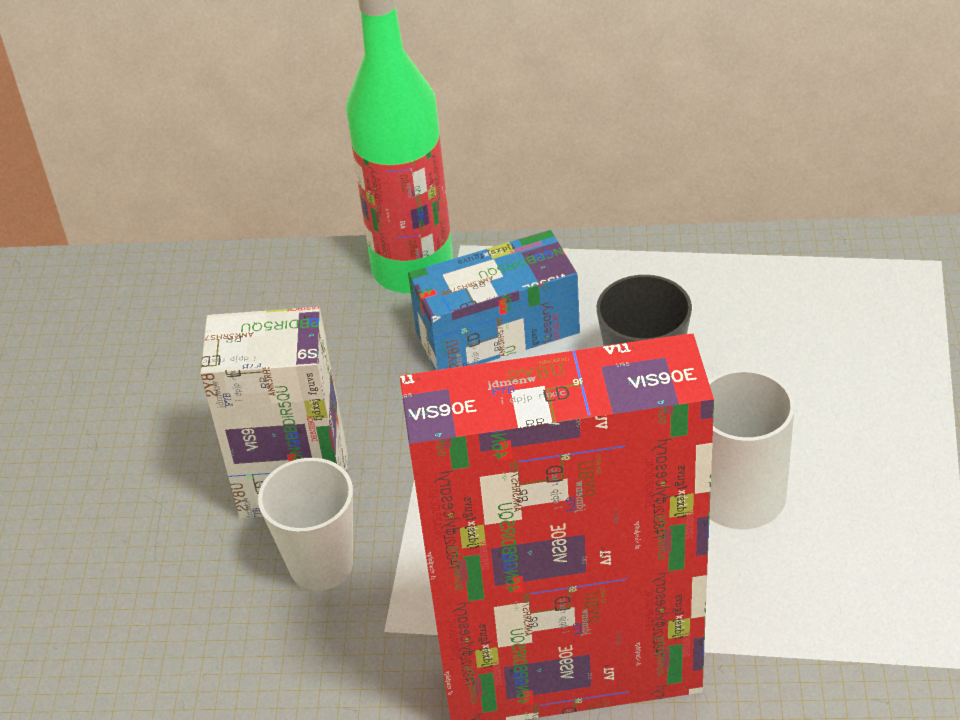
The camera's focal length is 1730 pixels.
What's the range from the camera to the surface at (326, 562)? Round it.

4 ft.

Is the surface at (601, 690) nearer to the point the photo was taken from than the box at pixel (495, 302)? True or false?

True.

Which is nearer in depth, the cup at pixel (309, 505) or the surface at (315, 298)?

The cup at pixel (309, 505).

For the surface at (483, 218) and the surface at (640, 538), which is farther from the camera?

The surface at (483, 218).

Find the distance between the cup at pixel (309, 505) and the surface at (601, 690). Round it.

1 ft.

Depth to the surface at (741, 395), please. Round it.

4 ft.

Estimate the real-world distance between the surface at (315, 298) and the surface at (640, 538). Round it.

2 ft.

Report the depth value at the surface at (553, 611). Round it.

4 ft.

